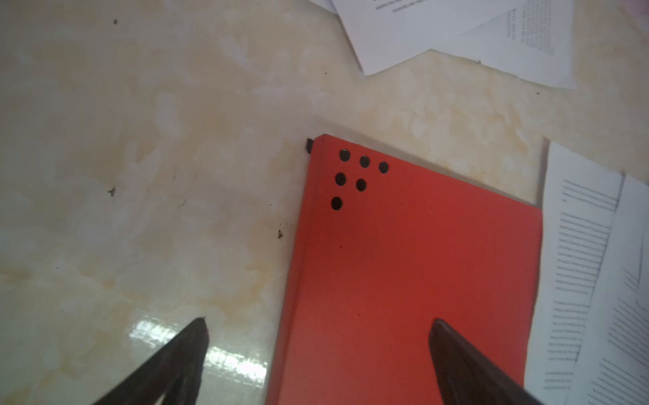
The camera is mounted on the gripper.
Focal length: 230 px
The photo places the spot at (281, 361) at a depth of 5.5 inches.
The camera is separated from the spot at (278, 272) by 6.0 inches.
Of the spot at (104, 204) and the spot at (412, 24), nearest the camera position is the spot at (104, 204).
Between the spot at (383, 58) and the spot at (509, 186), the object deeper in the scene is the spot at (509, 186).
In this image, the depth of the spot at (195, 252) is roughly 5.5 inches.
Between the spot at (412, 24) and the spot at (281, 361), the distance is 10.1 inches.
